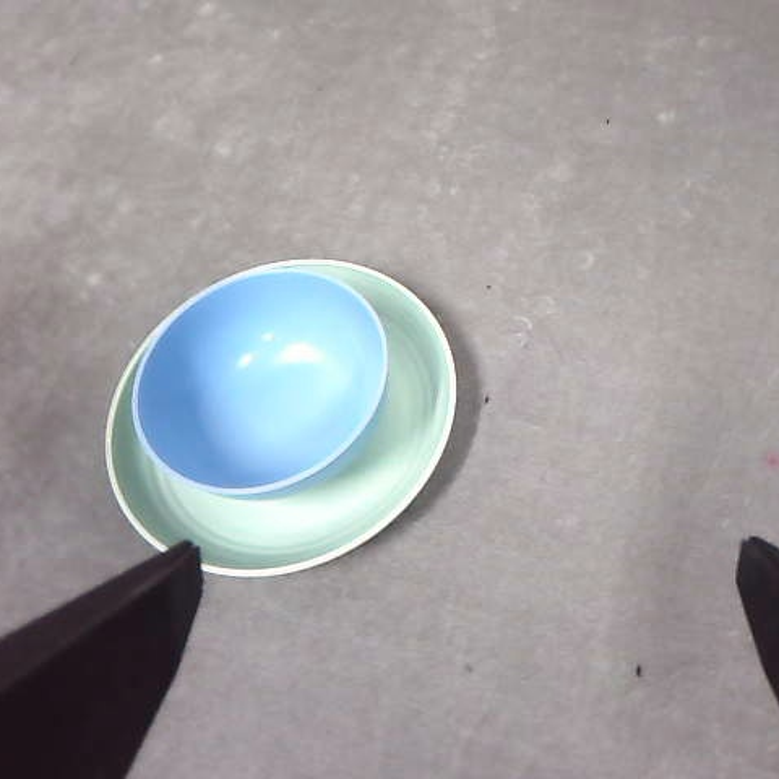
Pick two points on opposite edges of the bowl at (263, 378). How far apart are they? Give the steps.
Physical span ≈ 13.7 cm
Edges: (140, 441), (379, 322)
Span in the image = √((379 − 140)² + (441 − 322)²) = 267 px
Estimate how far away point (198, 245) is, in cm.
51.0
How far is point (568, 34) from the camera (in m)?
0.58
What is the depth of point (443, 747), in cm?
34.2
